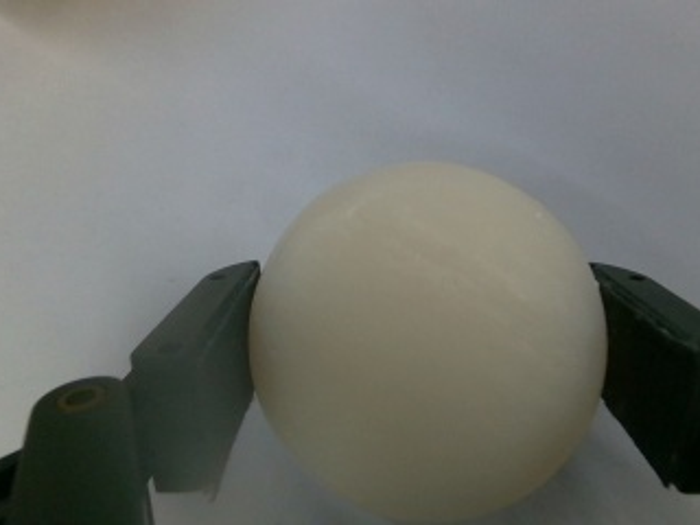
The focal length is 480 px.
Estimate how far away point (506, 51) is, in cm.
13.3
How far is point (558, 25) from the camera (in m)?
0.134
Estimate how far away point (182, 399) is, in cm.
6.5
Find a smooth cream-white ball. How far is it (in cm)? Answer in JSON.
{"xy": [427, 327], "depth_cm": 7.2}
